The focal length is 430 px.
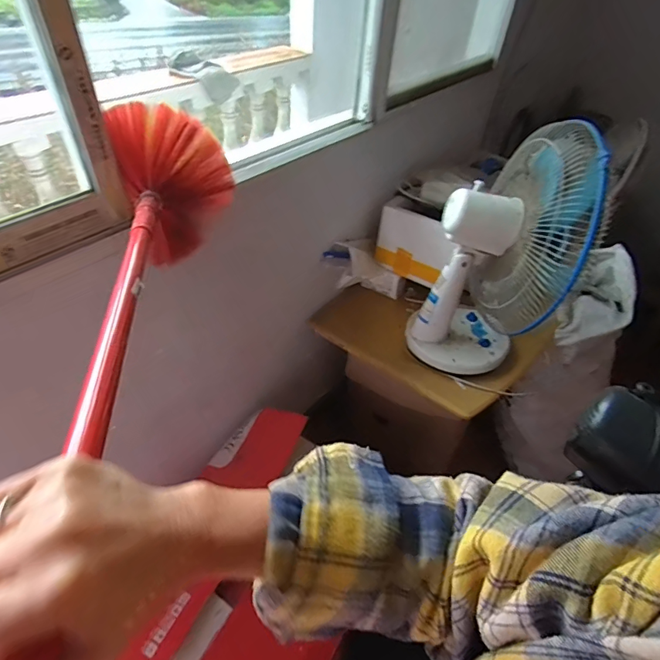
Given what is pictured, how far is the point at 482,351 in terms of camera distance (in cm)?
106.4

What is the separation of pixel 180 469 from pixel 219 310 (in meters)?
0.480

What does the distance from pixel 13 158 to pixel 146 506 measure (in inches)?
75.42

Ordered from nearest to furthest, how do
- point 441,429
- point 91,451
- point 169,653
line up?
point 91,451 < point 169,653 < point 441,429

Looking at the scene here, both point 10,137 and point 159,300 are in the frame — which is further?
point 10,137

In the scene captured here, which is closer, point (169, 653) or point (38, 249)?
point (38, 249)

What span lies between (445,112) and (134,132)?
1.208m

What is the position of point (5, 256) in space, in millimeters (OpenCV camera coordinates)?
(-421, -95, 564)

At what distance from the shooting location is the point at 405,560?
271 mm

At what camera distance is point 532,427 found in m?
1.440

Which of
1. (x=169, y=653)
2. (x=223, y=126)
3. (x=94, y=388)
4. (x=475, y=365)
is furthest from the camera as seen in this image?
(x=223, y=126)

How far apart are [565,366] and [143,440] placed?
118.9 centimetres

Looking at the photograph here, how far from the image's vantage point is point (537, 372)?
3.955 feet

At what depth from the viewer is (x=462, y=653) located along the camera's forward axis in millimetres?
269

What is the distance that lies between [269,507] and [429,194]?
42.44 inches

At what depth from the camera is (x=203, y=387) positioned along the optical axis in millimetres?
1324

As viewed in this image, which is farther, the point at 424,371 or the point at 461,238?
the point at 424,371

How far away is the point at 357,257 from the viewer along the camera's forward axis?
1149mm

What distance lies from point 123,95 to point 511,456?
7.612 ft

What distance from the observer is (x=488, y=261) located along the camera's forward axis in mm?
948

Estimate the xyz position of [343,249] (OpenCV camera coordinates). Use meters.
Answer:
(0.036, -0.213, 1.146)

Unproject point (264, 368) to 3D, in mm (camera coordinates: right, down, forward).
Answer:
(-207, 122, 1376)

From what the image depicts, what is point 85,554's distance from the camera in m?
0.180
